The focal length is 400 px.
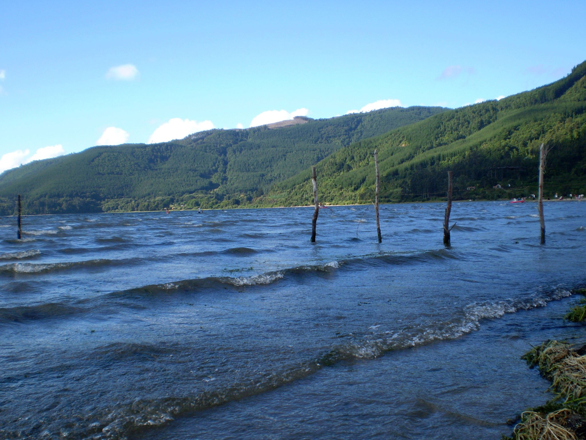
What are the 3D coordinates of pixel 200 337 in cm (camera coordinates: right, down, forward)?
(-185, 235, 796)

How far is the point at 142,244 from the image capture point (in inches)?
1160

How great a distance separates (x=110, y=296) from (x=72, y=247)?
1879cm

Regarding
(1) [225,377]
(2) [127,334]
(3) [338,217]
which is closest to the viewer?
(1) [225,377]

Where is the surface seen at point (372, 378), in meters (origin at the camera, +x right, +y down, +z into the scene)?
(1.17, 2.34, 5.86)

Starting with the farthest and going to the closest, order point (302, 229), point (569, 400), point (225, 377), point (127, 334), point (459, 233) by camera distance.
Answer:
point (302, 229)
point (459, 233)
point (127, 334)
point (225, 377)
point (569, 400)

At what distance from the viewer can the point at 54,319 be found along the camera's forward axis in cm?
984

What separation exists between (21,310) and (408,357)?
986 centimetres

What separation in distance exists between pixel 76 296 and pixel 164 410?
28.5ft

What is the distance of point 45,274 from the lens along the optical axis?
16422 mm

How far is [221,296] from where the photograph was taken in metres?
12.1

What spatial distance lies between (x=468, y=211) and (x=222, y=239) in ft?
172

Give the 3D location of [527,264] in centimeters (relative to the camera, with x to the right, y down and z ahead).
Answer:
(959, 182, 1625)

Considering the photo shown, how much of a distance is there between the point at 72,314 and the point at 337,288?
7.54 meters

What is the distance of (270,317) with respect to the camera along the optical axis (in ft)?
30.9

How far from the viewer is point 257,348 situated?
286 inches

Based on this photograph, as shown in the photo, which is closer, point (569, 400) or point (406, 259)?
point (569, 400)

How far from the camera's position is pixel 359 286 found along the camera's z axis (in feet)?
42.2

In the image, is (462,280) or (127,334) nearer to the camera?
(127,334)

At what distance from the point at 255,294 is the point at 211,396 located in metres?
6.72

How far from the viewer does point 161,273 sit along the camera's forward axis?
53.4 feet

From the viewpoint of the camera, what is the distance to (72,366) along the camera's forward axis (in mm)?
6629

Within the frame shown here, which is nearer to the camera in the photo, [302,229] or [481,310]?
[481,310]
